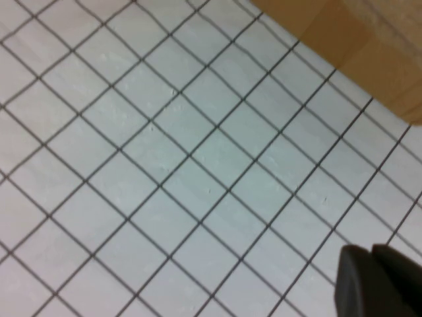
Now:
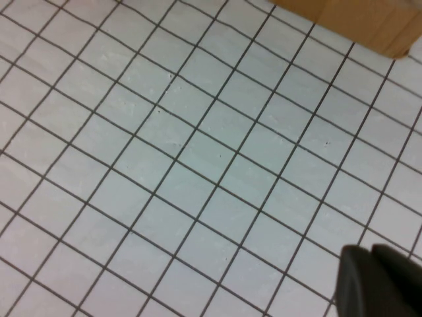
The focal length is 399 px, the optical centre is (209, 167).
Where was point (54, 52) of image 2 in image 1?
[49, 39]
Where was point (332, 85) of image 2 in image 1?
[342, 138]
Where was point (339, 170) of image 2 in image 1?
[333, 231]
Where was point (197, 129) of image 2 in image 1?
[190, 156]
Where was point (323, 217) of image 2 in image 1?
[307, 279]
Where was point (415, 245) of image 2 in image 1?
out of view
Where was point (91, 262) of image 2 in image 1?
[41, 285]
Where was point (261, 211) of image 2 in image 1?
[242, 260]
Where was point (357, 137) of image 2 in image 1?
[357, 199]
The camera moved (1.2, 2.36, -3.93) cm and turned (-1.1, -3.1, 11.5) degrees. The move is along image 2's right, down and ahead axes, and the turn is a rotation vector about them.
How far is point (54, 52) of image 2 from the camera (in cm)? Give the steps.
Same point in image 1: (49, 39)
Lens distortion: small
Without the rotation = (49, 39) rotated by (1.1, 3.1, -11.5) degrees = (50, 65)
Shift in y = 65 − 52 = 13 px
Pixels from centre = 65 − 167 = -102 px
Depth = (focal length × move down − pixels from centre × move ahead) ÷ shift = (399 × 2.36 − (-102) × (-3.93)) ÷ 13 = (941.64 − 400.86) ÷ 13 = 540.78 ÷ 13 = 41.6 cm
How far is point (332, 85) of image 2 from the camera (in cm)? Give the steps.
Same point in image 1: (342, 138)
Lens distortion: small
Without the rotation = (342, 138) rotated by (1.1, 3.1, -11.5) degrees = (357, 101)
Shift in x = 357 − 332 = 25 px
Pixels from centre = 357 − 209 = 148 px
Depth = (focal length × move right − pixels from centre × move ahead) ÷ shift = (399 × 1.2 − 148 × (-3.93)) ÷ 25 = (478.8 − (-581.64)) ÷ 25 = 1060.44 ÷ 25 = 42.4 cm
